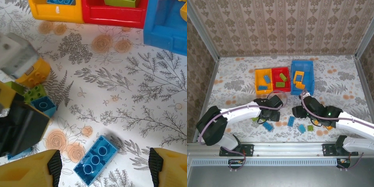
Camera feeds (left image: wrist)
In the picture from the camera on the wrist, what's the up/down difference between the blue oblong studded brick seen at x=96, y=158 and the gripper's direction line, in centimeters? -> 10.2 cm down.
Lateral offset, tool tip to the blue oblong studded brick seen at x=96, y=158, in centimeters? -> 1.0 cm to the left.
Going 13 cm along the direction the fingers point: short of the blue oblong studded brick seen at x=96, y=158 still? Return a boolean. -> False
